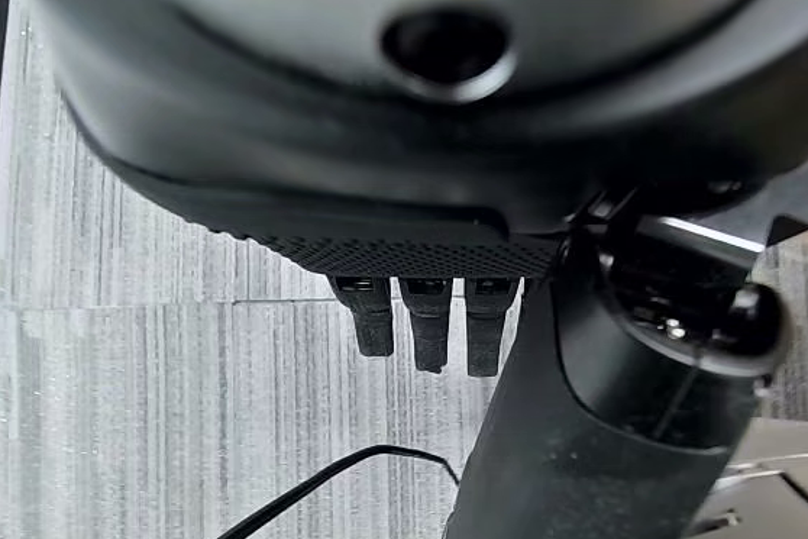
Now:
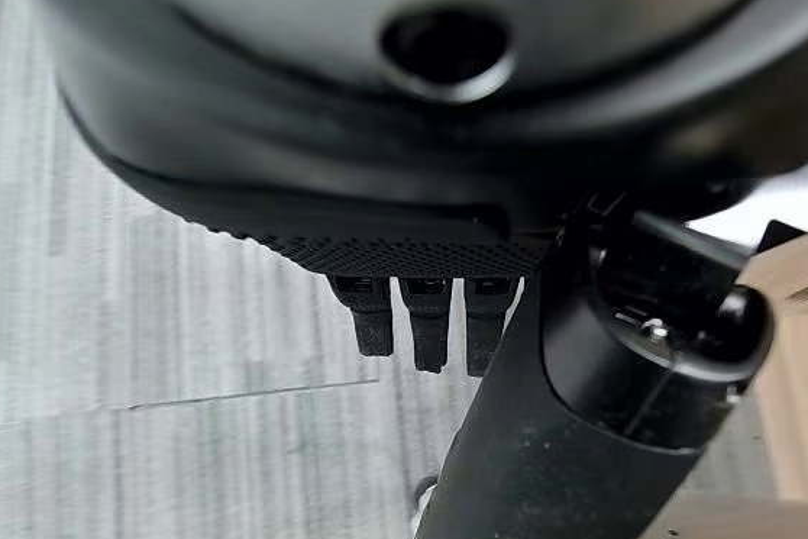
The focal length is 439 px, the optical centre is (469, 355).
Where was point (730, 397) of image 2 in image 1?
on the gripper
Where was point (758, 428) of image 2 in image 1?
out of view
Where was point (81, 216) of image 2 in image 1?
hidden
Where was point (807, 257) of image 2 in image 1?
out of view
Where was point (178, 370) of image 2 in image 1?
[277, 270]
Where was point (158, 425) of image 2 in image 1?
[258, 320]
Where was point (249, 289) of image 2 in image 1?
hidden
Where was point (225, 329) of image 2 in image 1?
hidden
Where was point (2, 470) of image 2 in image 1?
[117, 350]
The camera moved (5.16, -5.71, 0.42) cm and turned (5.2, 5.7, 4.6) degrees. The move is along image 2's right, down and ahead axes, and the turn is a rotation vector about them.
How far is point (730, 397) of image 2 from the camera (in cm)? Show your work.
Match in image 1: it moves with the camera, so can't triangulate
Depth by eye ~ 5.4 cm
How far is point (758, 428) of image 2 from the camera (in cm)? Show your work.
Match in image 1: out of view, so can't triangulate
Depth by eye ~ 56.7 cm
